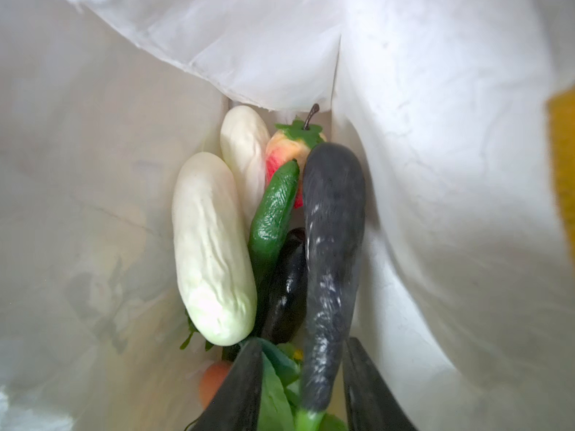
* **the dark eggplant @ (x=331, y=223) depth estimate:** 14 centimetres.
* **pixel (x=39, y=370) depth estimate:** 11 centimetres.
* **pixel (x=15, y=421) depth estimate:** 10 centimetres.
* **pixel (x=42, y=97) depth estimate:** 9 centimetres.
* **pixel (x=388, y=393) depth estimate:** 6 centimetres.
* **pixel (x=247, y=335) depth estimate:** 15 centimetres.
